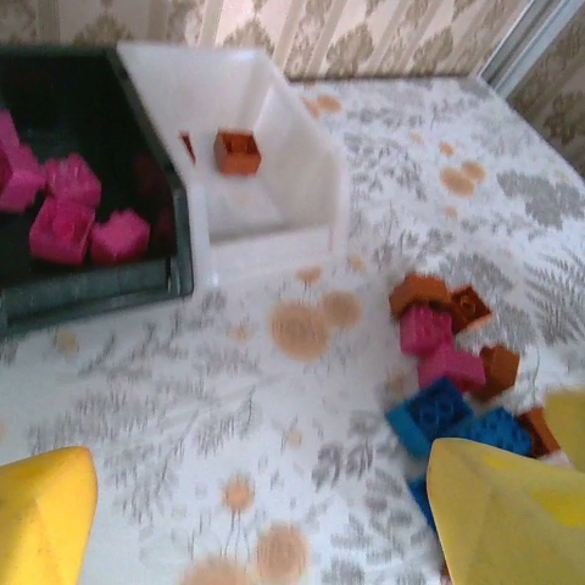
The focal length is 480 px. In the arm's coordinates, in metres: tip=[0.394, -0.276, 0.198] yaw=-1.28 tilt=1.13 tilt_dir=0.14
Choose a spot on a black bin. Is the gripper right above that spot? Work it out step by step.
Black bin: at (66, 299)
Where the gripper would land: (155, 579)
Offset right in the picture ≈ -0.068 m
Offset up in the picture ≈ 0.126 m
Picture right, in the arm's axes = (cos(yaw), sin(yaw)) = (cos(-1.28), sin(-1.28)) = (0.287, -0.958)
Picture up, in the arm's axes = (-sin(yaw), cos(yaw)) = (0.958, 0.287)
Move = offset right · picture right + offset up · picture up = -0.068 · (0.287, -0.958) + 0.126 · (0.958, 0.287) = (0.101, 0.101) m
Goal = tip + move = (0.394, -0.276) + (0.101, 0.101) = (0.495, -0.175) m
Length of the move = √(0.101² + 0.101²) = 0.143 m
Lined up (within 0.02 m)? 0.143 ≥ 0.02, so no
